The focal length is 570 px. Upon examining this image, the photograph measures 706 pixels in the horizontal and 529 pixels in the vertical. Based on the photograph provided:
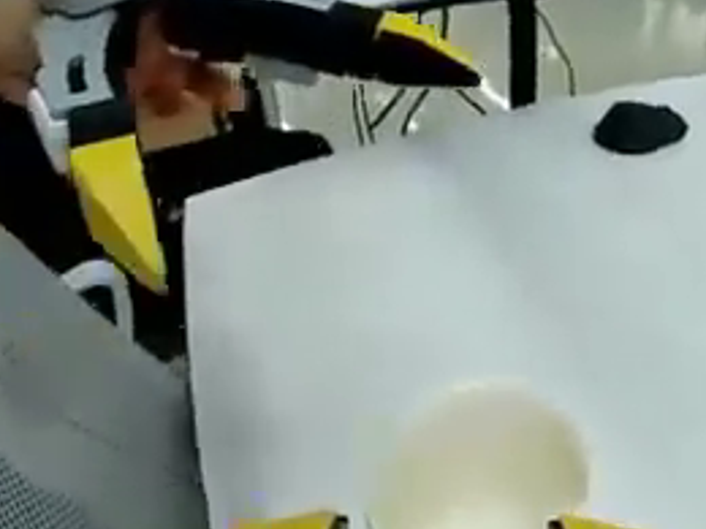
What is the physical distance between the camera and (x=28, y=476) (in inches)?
9.01

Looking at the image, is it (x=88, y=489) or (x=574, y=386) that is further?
(x=574, y=386)

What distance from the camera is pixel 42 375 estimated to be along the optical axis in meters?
0.267

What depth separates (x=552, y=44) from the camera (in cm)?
272.4

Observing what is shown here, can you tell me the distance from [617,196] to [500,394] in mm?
321

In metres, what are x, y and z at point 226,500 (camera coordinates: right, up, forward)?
(-0.073, -0.129, 0.290)

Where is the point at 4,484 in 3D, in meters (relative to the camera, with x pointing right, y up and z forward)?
(-0.166, -0.101, 0.215)

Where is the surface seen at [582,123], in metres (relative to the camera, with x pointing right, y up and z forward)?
(0.237, 0.149, 0.547)

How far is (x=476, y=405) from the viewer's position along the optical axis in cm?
18.9

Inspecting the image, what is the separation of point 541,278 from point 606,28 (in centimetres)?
314.6

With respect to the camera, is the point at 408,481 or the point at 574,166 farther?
the point at 574,166

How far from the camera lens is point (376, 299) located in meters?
0.394

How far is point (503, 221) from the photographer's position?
1.435 feet

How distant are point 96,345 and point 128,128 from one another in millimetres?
205

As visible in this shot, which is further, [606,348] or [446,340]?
[446,340]

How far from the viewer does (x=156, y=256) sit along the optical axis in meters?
0.132

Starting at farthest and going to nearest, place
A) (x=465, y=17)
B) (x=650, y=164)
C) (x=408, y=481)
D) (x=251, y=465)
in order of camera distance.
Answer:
(x=465, y=17)
(x=650, y=164)
(x=251, y=465)
(x=408, y=481)

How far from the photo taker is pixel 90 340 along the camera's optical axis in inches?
12.27

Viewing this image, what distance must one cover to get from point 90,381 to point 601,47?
2.990 m

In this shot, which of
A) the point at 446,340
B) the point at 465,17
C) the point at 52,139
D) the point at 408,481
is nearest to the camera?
the point at 52,139

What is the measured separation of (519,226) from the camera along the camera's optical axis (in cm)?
42.9

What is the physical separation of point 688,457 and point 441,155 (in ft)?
1.187

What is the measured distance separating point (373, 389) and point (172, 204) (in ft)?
2.402
